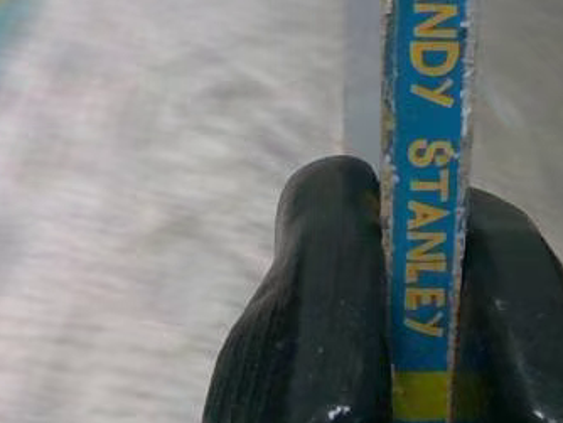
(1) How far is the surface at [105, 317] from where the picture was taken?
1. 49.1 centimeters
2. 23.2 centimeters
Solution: 1
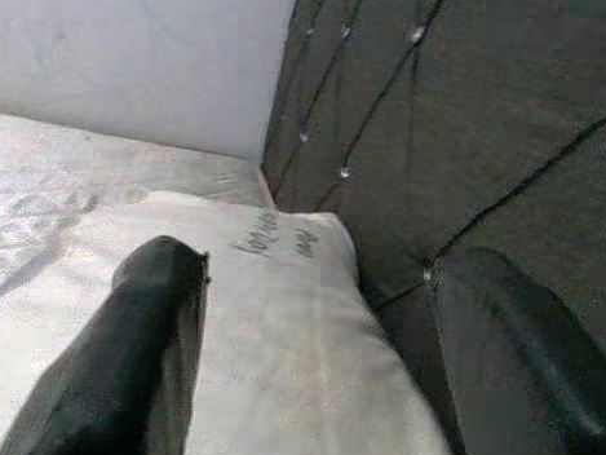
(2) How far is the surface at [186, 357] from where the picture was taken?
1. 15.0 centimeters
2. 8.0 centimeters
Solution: 2
